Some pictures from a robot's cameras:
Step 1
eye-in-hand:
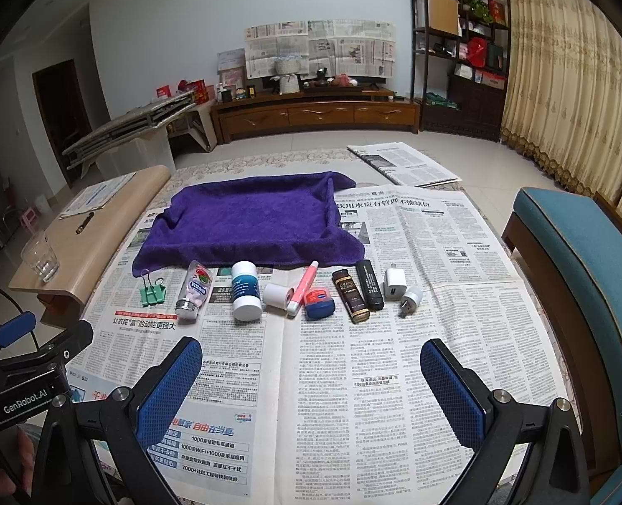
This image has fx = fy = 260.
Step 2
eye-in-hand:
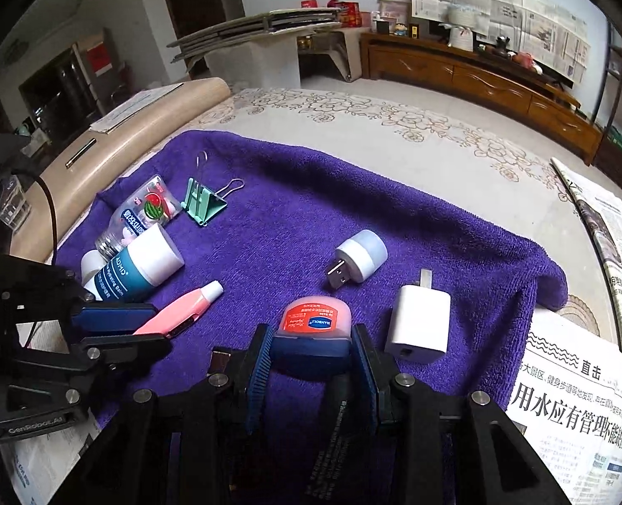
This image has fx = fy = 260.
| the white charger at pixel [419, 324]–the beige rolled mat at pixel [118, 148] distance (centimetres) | 42.0 |
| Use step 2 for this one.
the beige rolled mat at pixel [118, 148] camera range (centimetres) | 28.0 |
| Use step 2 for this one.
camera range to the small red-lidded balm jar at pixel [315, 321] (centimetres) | 10.9 |
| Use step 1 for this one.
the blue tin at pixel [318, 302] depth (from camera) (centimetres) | 29.3 |
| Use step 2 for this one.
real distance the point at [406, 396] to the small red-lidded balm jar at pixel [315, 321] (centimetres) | 5.3 |
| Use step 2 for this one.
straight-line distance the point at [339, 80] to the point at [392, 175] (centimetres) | 181.8 |
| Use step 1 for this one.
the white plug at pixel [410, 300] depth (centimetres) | 28.8 |
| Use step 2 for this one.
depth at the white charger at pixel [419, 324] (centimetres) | 9.6 |
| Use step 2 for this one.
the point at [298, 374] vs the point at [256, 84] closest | point at [298, 374] |
